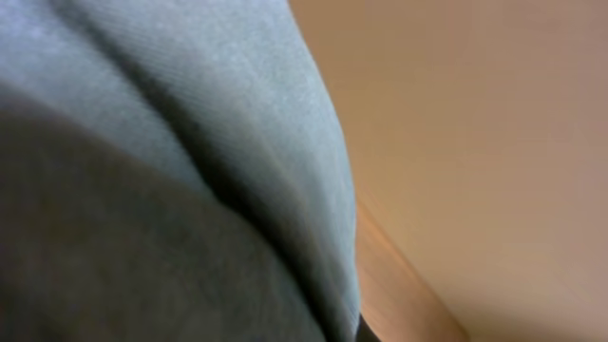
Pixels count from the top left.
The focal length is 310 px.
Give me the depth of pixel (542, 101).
28.7 cm.

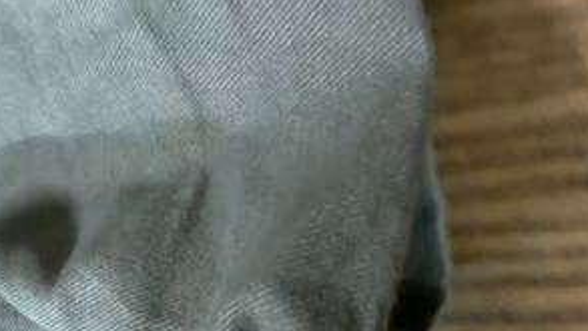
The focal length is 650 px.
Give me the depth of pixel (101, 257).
11.0 cm.

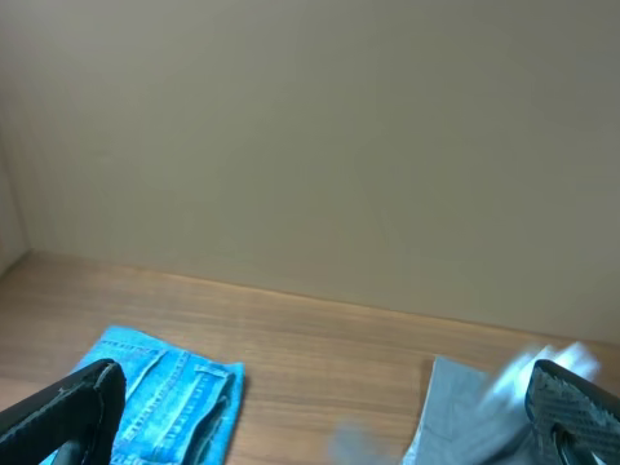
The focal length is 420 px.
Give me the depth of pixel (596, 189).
64.3 cm.

